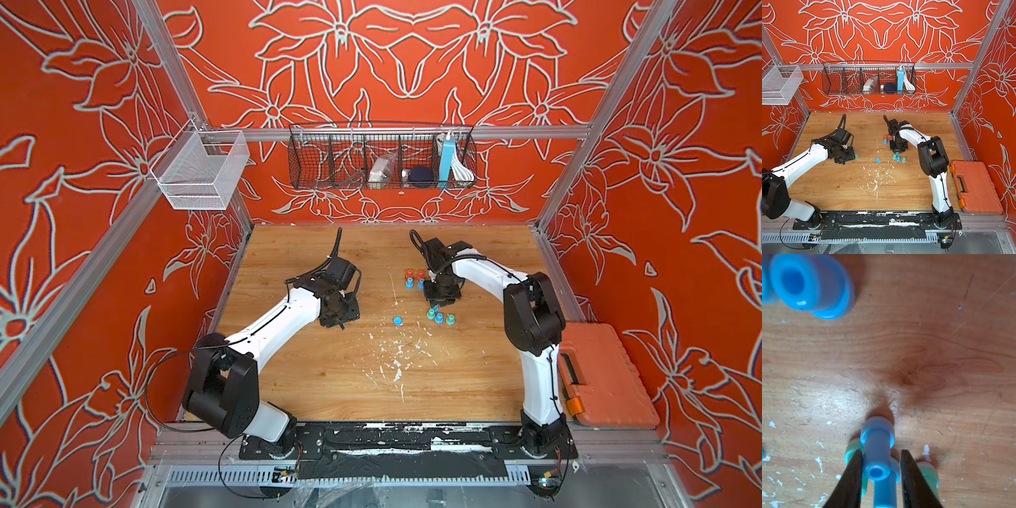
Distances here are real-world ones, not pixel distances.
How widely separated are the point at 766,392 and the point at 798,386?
0.027 m

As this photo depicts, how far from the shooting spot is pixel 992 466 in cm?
13.7

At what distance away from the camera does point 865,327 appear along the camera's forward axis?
0.284 ft

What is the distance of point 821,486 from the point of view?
0.497 feet

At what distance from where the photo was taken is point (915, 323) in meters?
0.086

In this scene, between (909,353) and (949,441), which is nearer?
(909,353)

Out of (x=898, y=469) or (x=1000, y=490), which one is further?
(x=1000, y=490)

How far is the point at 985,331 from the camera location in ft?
0.291

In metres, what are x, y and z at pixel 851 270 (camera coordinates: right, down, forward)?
(-0.020, -0.056, 0.075)

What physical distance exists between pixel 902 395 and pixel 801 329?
7.9 centimetres

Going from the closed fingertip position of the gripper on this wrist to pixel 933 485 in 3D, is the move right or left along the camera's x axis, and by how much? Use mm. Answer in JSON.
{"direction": "right", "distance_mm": 41}

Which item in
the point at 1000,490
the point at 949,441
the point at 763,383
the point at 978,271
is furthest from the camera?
the point at 1000,490

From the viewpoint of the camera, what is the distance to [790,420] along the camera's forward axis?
0.116 meters

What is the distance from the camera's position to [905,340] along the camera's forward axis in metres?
0.090

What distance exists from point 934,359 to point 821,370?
0.078 metres

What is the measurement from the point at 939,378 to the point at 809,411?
0.337 ft

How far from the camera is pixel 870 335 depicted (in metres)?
0.089

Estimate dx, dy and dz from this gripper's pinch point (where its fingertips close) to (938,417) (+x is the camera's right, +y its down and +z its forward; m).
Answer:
(0.043, -0.022, 0.018)

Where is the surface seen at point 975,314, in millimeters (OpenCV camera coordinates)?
(50, -36, 85)

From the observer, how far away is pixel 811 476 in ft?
0.475

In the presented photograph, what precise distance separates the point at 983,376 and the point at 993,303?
1.67 inches

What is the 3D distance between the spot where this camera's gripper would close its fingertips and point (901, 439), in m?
0.031

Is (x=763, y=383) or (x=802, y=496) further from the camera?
(x=802, y=496)

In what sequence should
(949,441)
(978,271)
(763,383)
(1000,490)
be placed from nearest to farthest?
1. (978,271)
2. (763,383)
3. (949,441)
4. (1000,490)

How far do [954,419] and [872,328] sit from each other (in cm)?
8.9

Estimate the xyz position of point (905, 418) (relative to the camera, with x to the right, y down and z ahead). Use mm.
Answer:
(12, 28, 115)

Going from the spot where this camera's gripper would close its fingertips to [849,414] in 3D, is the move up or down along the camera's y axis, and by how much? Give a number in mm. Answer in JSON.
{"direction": "up", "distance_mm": 23}
